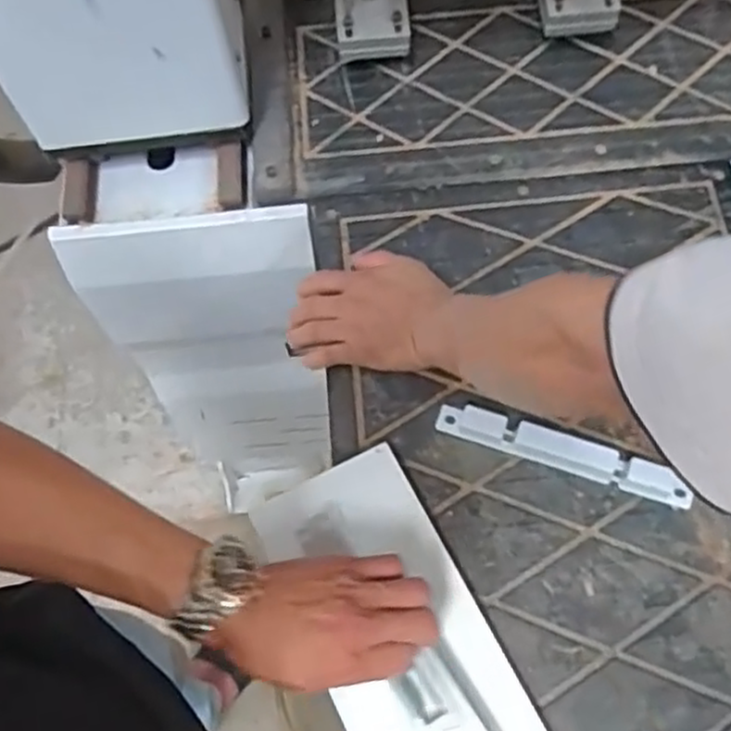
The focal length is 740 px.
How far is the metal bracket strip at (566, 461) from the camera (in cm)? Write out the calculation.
Endpoints: (437, 413), (693, 496)
Real size ≈ 21.7 cm
Size in the image = √((693 - 437)² + (496 - 413)²) = 269 px
Depth = focal length · real size / size in the image = 740 · 21.7 / 269 = 59.7 cm
